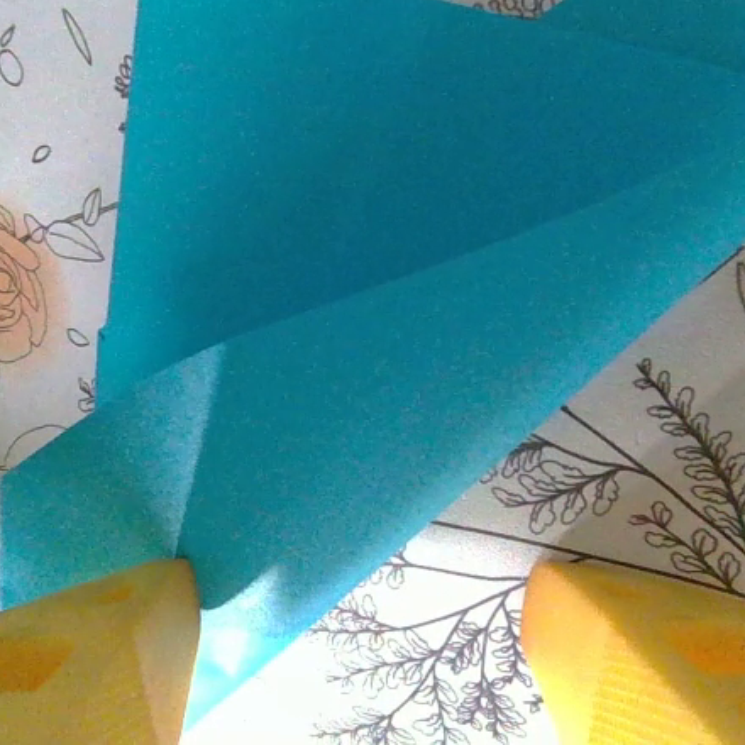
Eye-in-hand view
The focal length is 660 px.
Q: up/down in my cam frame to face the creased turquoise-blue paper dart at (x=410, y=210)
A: up
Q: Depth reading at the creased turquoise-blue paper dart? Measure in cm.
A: 7.8 cm
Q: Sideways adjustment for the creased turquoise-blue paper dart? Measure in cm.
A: 0.4 cm right
